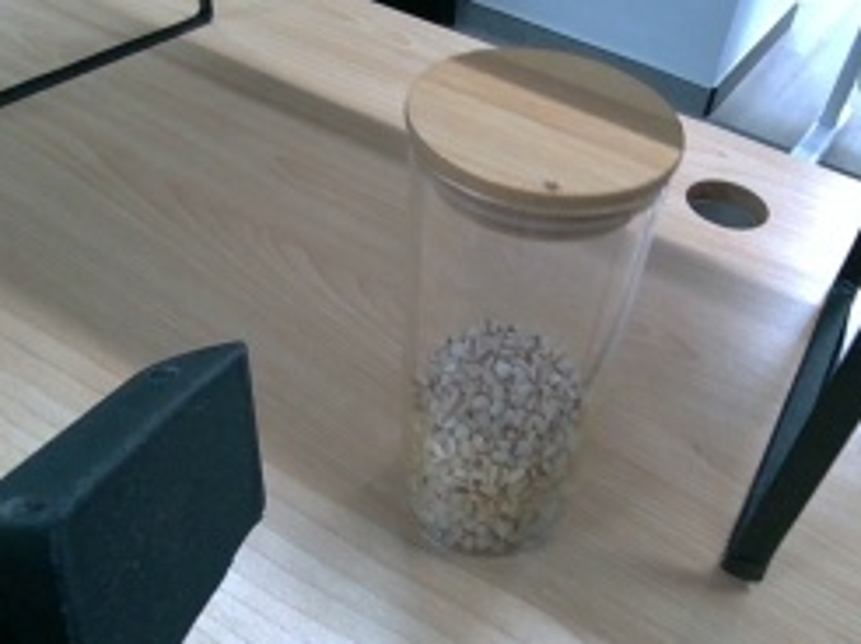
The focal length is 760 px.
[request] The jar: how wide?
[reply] 57mm.
